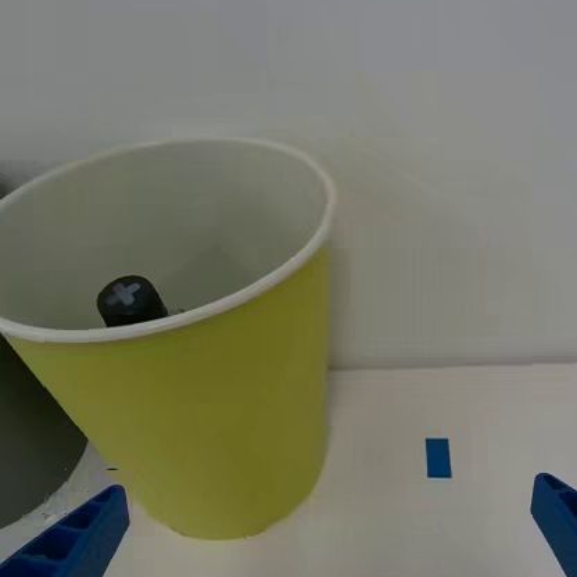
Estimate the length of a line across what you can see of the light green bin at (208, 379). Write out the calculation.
True span ≈ 27.7 cm
Edge pixels: (168, 142), (168, 527)
Apparent span = 527 - 142 = 385 px
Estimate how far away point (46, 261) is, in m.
0.345
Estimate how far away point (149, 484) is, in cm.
34.5
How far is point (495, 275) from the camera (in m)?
0.444
